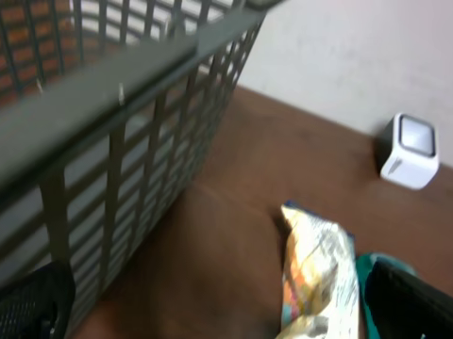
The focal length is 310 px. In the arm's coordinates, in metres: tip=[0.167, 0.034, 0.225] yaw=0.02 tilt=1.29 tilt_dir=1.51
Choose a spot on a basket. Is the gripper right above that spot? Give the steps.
Basket: pixel (15, 163)
Where the gripper would land: below the image
Error right in the image: about -0.052 m
Error up in the image: about 0.001 m
Image right, in the arm's axes = (cos(yaw), sin(yaw)) = (cos(0.02), sin(0.02)) = (1.000, 0.020)
Image up, in the arm's axes = (-sin(yaw), cos(yaw)) = (-0.020, 1.000)
Move = error right * image right + error up * image up = -0.052 * (1.000, 0.020) + 0.001 * (-0.020, 1.000) = (-0.052, 0.000) m
Goal = tip + move = (0.167, 0.034) + (-0.052, 0.000) = (0.115, 0.034) m
Length of the move = sqrt((-0.052)^2 + 0.000^2) = 0.052 m
Lined up (within 0.02 m)? 0.052 >= 0.02, so no
